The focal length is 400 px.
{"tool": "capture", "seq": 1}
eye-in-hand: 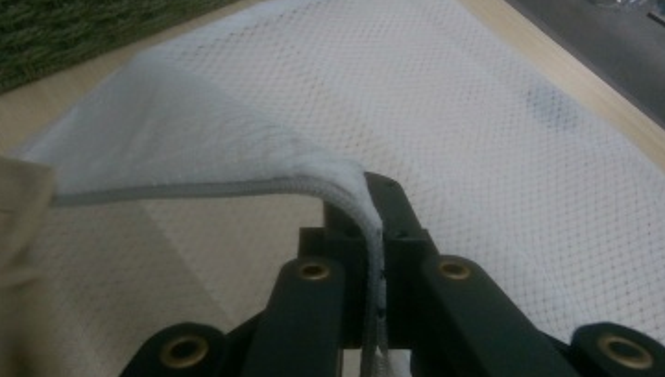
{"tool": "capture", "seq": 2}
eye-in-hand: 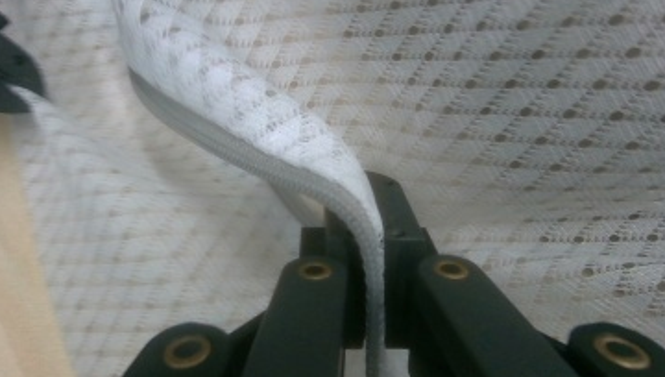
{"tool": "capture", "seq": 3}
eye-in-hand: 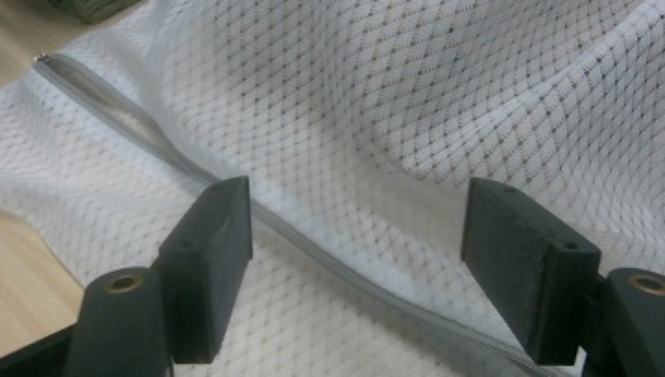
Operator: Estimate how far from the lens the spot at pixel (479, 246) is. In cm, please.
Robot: 10.0 centimetres
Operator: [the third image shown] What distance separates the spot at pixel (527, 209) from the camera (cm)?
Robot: 8.6 centimetres
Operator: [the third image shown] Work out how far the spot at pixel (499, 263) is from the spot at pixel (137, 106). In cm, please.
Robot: 21.6 centimetres
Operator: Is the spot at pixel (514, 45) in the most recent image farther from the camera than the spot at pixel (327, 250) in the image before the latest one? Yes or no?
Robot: yes
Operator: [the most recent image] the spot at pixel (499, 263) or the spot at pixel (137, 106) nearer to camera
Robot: the spot at pixel (499, 263)
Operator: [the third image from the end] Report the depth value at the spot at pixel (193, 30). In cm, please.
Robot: 29.4 centimetres
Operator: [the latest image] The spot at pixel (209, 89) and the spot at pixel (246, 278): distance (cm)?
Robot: 9.3 centimetres
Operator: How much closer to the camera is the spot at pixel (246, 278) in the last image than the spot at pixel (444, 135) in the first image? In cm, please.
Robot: 12.1 centimetres
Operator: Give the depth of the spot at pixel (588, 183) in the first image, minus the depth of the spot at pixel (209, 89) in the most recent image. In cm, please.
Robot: 10.7 centimetres
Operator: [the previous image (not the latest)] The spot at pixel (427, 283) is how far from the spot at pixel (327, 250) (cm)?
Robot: 2.1 centimetres
